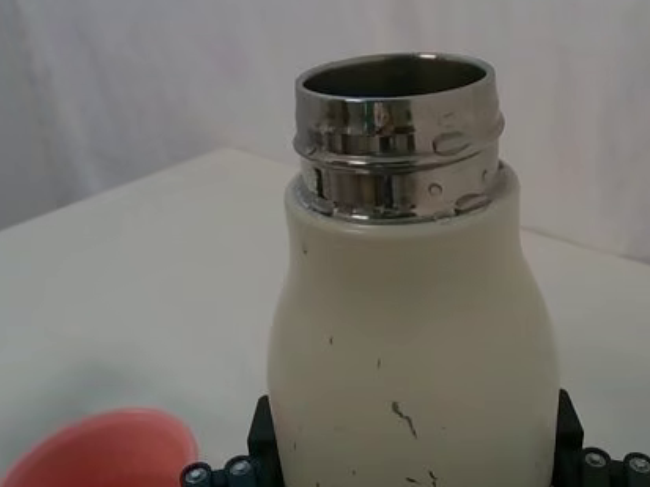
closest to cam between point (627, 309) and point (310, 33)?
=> Point (627, 309)
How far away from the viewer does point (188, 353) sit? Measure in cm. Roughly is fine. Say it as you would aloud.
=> Forty-three centimetres
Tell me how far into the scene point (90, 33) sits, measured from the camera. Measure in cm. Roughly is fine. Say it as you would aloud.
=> Eighty-six centimetres
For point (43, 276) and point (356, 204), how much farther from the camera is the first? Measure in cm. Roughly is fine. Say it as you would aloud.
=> Forty-four centimetres
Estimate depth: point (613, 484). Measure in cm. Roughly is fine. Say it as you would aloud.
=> Fourteen centimetres
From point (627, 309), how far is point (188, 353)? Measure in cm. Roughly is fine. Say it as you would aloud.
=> Thirty centimetres
